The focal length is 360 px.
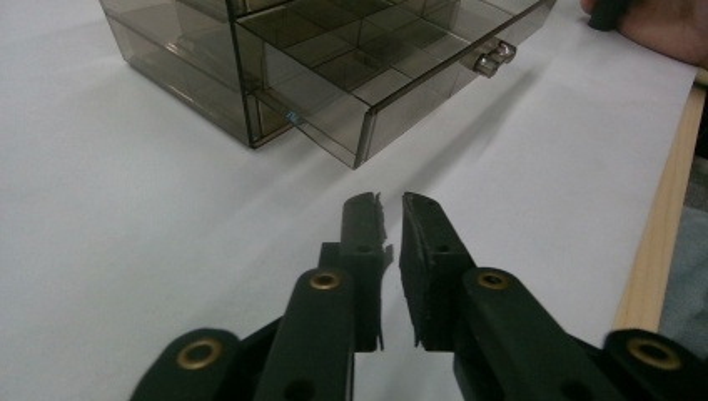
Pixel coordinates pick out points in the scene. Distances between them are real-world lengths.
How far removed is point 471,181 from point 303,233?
0.328ft

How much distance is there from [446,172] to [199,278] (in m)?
0.14

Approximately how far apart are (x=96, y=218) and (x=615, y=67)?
15.81 inches

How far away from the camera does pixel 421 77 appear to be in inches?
6.17

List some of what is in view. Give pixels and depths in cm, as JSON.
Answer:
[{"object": "open drawer", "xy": [376, 71], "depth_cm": 26.8}, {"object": "knob", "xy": [495, 54], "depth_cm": 20.4}]

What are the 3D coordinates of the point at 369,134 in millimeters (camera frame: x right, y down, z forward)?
(6, -26, 143)

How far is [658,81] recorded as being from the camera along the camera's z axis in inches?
12.16

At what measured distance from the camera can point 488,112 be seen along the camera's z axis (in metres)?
0.25

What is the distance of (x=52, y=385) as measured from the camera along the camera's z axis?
12.3cm

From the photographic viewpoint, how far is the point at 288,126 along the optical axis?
0.22m

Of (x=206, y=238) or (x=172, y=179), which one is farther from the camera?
(x=172, y=179)

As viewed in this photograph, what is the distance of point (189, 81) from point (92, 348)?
5.82 inches

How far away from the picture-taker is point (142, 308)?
0.14 meters

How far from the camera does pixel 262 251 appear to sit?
16.5 cm

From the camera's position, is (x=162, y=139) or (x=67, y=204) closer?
(x=67, y=204)

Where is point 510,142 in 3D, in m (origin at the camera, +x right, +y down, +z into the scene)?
(0.100, -0.037, 0.231)

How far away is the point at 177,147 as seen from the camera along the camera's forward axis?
204 mm
